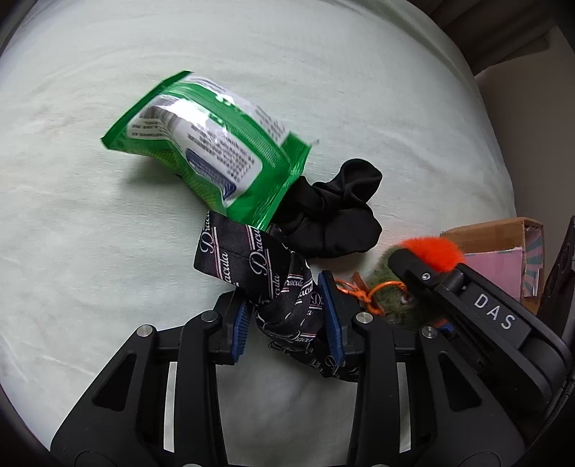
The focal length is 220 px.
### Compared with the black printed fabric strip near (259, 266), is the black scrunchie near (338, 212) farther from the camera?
yep

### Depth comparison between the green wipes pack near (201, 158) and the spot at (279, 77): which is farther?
the spot at (279, 77)

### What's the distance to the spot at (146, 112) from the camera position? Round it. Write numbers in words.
three inches

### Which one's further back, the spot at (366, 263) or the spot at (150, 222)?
the spot at (366, 263)

